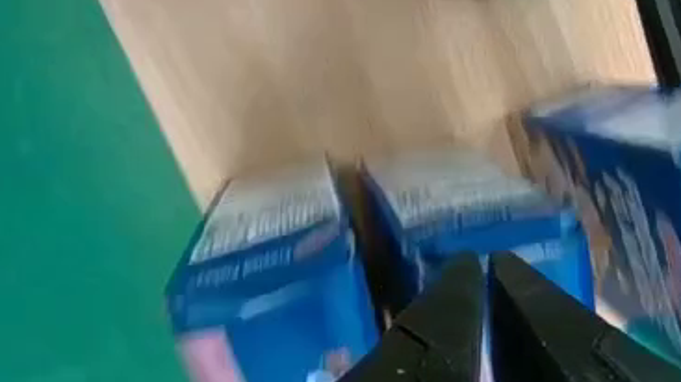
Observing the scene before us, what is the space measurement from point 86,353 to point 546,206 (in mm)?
243

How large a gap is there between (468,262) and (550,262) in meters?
0.04

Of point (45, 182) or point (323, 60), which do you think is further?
point (45, 182)

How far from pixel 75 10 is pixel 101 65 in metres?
0.02

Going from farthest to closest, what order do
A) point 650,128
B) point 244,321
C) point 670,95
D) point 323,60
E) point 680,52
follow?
point 680,52, point 323,60, point 670,95, point 650,128, point 244,321

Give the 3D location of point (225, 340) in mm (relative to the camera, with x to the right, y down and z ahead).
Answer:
(-22, 29, 122)

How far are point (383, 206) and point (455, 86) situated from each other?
0.292 feet

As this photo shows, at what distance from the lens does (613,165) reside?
16.0cm

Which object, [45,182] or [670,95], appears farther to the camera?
[45,182]

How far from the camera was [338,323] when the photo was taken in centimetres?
12.3

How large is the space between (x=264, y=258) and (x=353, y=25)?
0.13 m

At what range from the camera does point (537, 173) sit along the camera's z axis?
0.747 ft

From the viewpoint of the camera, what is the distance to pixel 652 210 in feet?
0.48

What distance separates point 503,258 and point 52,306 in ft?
0.83

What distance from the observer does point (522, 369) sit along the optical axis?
7.7cm

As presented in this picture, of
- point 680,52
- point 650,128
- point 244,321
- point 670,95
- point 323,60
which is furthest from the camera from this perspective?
point 680,52

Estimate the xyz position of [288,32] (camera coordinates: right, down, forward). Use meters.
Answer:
(-0.019, -0.060, 0.233)

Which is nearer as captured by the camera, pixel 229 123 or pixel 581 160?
pixel 581 160

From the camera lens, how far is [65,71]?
0.27 metres

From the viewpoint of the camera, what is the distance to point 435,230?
0.14 metres

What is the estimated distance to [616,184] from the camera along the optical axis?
6.37 inches

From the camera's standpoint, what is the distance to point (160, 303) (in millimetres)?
297

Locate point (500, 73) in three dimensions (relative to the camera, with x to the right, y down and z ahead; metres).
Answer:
(0.065, -0.048, 0.240)
